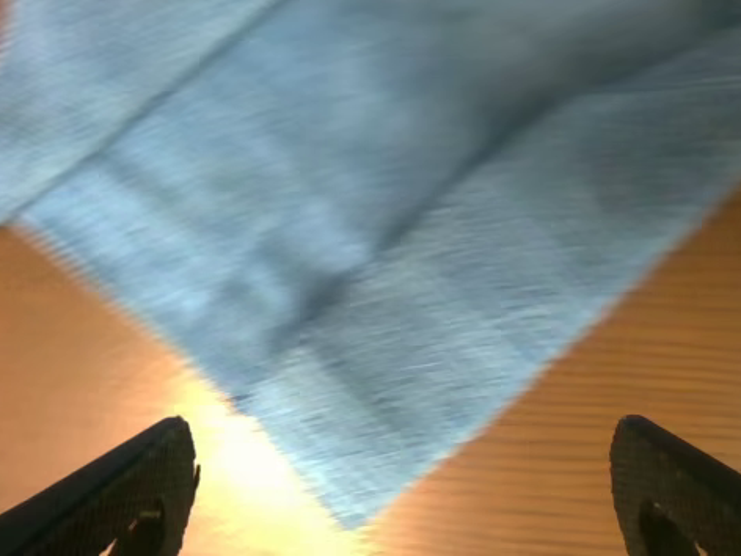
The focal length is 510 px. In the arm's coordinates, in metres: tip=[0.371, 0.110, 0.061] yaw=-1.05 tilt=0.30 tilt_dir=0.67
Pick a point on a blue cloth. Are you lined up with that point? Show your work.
Blue cloth: pixel (366, 179)
Spot straight below the gripper: (406, 350)
Offset right in the picture: about -0.012 m
Offset up in the picture: about 0.054 m
Picture right, in the arm's axes = (cos(yaw), sin(yaw)) = (cos(-1.05), sin(-1.05)) = (0.498, -0.867)
Picture up, in the arm's axes = (-sin(yaw), cos(yaw)) = (0.867, 0.498)
Move = offset right * picture right + offset up * picture up = -0.012 * (0.498, -0.867) + 0.054 * (0.867, 0.498) = (0.041, 0.037) m
Goal = tip + move = (0.371, 0.110) + (0.041, 0.037) = (0.412, 0.147) m
Length of the move = sqrt(0.041^2 + 0.037^2) = 0.055 m
Lined up (within 0.02 m)? 0.055 >= 0.02, so no
